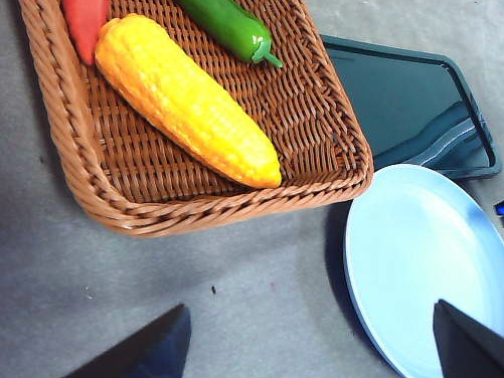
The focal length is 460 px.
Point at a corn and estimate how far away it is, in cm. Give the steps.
Pixel: (161, 82)
Opposite edges: (164, 133), (216, 81)
Size in pixels = √((216 - 164)² + (133 - 81)²) = 74 px
Physical size ≈ 4.6 cm
Distance from the camera = focal length × physical size / size in pixels = 460 × 4.6 / 74 = 28.6 cm
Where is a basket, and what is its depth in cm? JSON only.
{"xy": [135, 181], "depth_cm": 28.1}
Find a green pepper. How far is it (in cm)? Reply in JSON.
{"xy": [215, 12], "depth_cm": 34.2}
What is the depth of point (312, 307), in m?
0.327
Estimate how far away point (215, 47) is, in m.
0.360
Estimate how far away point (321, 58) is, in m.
0.348
